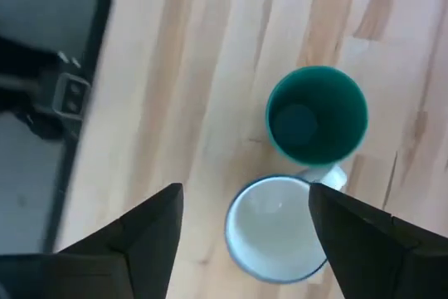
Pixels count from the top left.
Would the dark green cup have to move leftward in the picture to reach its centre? yes
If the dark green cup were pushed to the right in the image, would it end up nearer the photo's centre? no
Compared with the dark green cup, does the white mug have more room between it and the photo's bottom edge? no
